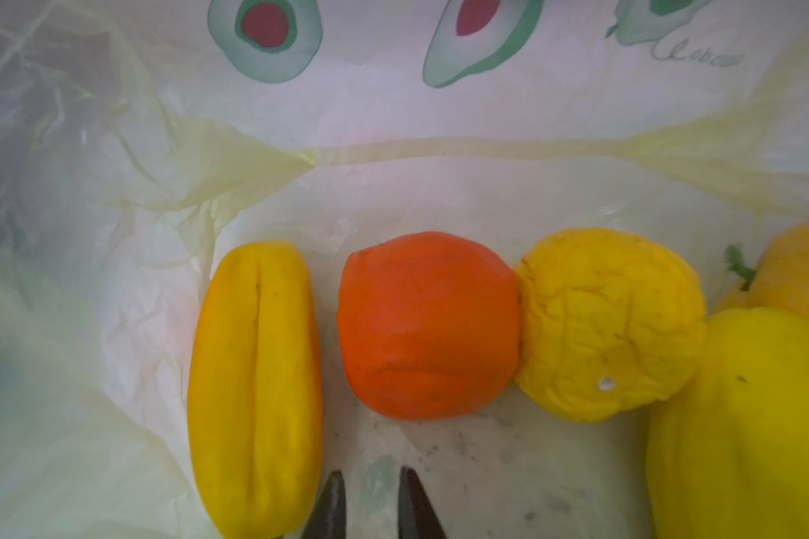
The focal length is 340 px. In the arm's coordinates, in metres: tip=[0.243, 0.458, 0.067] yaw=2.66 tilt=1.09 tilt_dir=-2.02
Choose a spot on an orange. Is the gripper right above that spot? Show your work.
Orange: at (425, 324)
Going straight down, the gripper lands at: (377, 510)
Error right in the image ≈ 0.021 m
Error up in the image ≈ 0.045 m
Image right, in the arm's axes = (cos(yaw), sin(yaw)) = (cos(2.66), sin(2.66)) = (-0.886, 0.463)
Image up, in the arm's axes = (-sin(yaw), cos(yaw)) = (-0.463, -0.886)
Move = error right × image right + error up × image up = 0.021 × (-0.886, 0.463) + 0.045 × (-0.463, -0.886) = (-0.039, -0.030) m
New position = tip + move = (0.243, 0.458) + (-0.039, -0.030) = (0.204, 0.428) m
Distance to move = √((-0.039)² + (-0.030)²) = 0.049 m
Lined up (within 0.02 m)? 0.049 ≥ 0.02, so no
